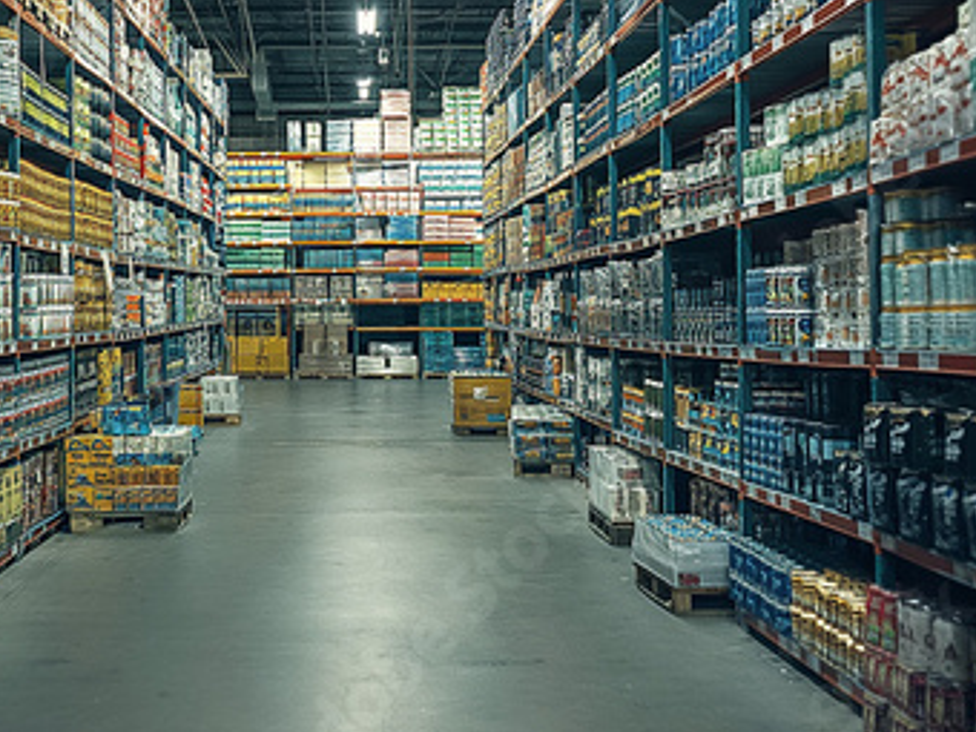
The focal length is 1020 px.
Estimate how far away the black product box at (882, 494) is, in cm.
350.1
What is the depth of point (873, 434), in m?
3.506
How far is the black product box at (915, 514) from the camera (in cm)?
333.2
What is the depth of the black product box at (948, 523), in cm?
314.6
